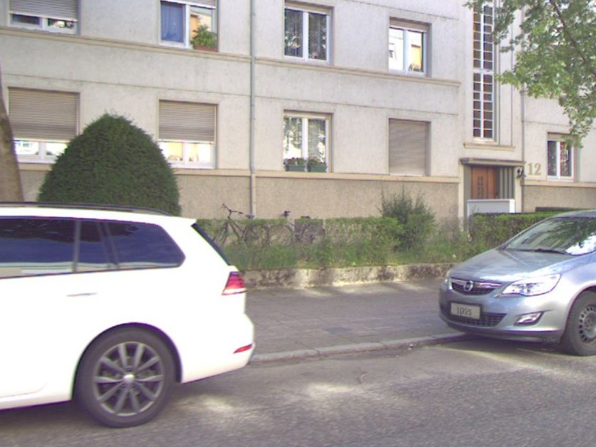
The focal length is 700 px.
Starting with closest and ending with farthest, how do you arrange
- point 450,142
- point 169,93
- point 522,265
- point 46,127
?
point 522,265
point 46,127
point 169,93
point 450,142

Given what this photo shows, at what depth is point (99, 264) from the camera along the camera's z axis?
4.77 meters

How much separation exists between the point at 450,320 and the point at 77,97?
39.6ft

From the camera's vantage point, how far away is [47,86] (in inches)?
672

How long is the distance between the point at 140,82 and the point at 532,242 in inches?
501

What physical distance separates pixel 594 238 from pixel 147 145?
8.16 meters

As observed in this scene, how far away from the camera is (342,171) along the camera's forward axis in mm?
20716

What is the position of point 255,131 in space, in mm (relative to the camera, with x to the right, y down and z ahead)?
(-1171, -2459, 19348)

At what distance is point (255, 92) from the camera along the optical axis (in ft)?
63.5

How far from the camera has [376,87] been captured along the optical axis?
69.3 ft

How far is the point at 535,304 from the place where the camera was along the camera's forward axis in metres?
6.92

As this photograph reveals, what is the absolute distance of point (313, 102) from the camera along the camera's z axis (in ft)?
66.3

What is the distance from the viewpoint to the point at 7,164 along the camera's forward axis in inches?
354

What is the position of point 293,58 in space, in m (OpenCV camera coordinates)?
(-0.13, -4.53, 19.82)

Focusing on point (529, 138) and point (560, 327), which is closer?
point (560, 327)

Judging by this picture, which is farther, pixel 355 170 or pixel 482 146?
pixel 482 146

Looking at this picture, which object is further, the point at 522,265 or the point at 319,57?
the point at 319,57

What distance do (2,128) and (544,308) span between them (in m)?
6.77

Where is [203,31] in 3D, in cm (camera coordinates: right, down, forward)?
(-251, -493, 1868)

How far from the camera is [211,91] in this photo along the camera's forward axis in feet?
61.6

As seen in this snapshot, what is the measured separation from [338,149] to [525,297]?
553 inches

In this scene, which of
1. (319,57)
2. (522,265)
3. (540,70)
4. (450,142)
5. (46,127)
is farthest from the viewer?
(450,142)

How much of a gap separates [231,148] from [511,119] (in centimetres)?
1048
